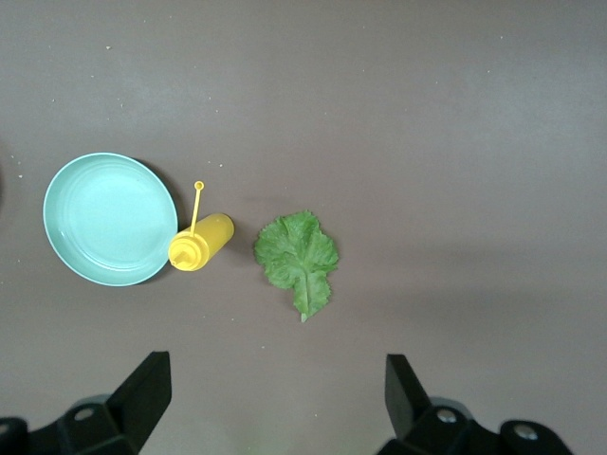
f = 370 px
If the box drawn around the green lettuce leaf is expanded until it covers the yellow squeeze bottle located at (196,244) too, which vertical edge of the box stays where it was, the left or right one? right
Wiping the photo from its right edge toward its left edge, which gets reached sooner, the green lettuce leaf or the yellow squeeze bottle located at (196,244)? the green lettuce leaf
